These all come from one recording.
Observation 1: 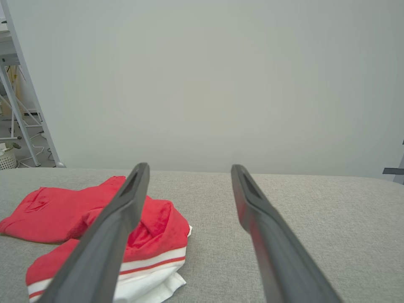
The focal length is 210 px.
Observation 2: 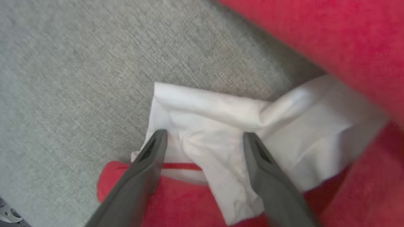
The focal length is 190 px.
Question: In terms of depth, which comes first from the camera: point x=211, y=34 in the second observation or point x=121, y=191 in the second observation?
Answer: point x=121, y=191 in the second observation

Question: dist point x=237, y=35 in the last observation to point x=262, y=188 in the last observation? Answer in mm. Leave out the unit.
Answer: 74

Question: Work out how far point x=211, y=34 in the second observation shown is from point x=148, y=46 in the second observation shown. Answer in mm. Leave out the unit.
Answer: 33

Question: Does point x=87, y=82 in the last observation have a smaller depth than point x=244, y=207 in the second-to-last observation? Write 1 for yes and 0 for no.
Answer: 0

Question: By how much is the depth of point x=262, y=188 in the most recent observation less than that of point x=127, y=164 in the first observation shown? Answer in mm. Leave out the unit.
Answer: 669

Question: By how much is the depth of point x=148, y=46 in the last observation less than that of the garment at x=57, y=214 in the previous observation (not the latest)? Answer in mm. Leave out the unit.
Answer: 205

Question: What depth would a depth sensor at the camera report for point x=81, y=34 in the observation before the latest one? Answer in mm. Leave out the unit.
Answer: 577

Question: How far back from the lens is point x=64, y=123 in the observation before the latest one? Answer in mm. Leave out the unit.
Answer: 727

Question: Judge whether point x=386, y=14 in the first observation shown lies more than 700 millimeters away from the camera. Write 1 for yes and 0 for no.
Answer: 0

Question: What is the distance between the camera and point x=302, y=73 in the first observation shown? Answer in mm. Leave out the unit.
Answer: 533

